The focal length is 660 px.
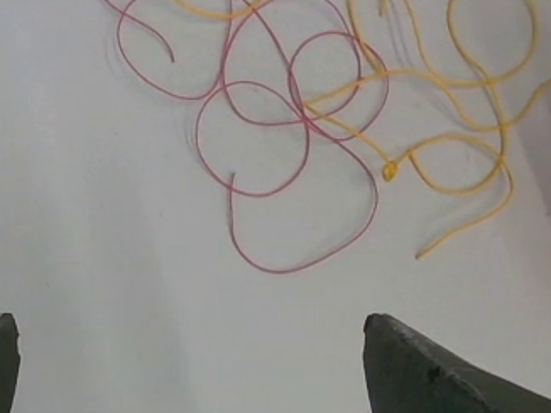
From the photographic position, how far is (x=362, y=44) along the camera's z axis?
42.7 cm

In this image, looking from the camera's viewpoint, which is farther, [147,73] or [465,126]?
[465,126]

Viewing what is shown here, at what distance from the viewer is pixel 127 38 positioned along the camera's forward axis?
1.257 ft

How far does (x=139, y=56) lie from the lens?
0.38 meters

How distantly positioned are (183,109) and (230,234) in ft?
0.26

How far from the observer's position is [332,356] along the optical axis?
375 mm

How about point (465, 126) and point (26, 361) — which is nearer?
point (26, 361)

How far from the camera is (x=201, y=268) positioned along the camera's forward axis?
0.36 metres

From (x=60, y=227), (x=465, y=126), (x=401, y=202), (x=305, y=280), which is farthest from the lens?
(x=465, y=126)

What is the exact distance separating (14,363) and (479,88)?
0.38m

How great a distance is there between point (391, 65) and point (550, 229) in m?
0.14

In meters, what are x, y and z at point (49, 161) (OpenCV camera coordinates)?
(-0.124, -0.025, 0.353)

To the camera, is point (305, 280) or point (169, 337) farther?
point (305, 280)

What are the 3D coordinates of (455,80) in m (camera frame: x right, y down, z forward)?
(0.113, -0.080, 0.443)

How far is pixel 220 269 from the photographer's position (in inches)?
14.46

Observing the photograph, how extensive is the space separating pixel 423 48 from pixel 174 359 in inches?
9.95

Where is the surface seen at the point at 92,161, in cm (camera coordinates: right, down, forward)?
(-10.2, -2.5, 36.0)

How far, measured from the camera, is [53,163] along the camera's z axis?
1.158 ft

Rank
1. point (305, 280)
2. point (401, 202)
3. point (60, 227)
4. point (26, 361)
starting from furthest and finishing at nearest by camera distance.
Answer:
point (401, 202) > point (305, 280) > point (60, 227) > point (26, 361)

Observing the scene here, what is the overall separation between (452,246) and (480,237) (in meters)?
0.02

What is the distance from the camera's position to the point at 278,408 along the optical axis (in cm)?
35.8

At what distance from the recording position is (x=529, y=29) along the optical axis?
1.545 ft

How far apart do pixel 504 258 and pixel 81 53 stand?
28.2 cm
